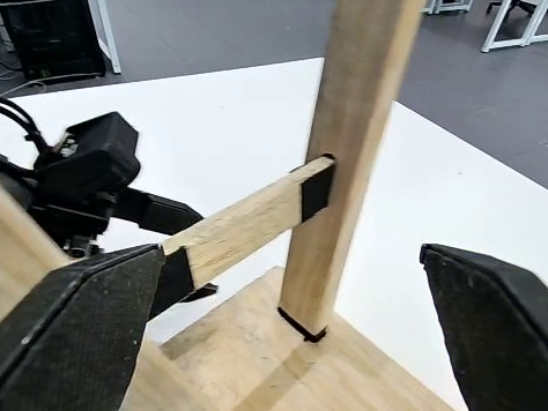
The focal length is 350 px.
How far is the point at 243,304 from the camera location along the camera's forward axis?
27.9cm

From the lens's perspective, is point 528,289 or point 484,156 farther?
point 484,156

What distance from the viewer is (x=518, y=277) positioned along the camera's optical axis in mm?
63

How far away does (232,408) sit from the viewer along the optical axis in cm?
21.8

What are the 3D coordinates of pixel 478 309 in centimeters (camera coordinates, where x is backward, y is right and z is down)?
(-6.8, 4.2, 2.1)

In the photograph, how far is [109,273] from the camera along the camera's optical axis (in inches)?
3.01

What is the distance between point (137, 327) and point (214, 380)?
17.0 centimetres

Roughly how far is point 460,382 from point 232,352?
197 mm

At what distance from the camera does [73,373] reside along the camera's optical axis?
64 millimetres

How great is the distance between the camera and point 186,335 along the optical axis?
10.09 inches

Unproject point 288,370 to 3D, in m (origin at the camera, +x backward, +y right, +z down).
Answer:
(-0.238, 0.010, 0.116)

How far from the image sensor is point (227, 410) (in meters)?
0.218

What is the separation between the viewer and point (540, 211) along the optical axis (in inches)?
15.15

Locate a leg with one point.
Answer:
[370, 107]

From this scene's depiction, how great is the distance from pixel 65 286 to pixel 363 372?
22.1cm

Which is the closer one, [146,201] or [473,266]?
[473,266]

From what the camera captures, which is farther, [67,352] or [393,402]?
[393,402]
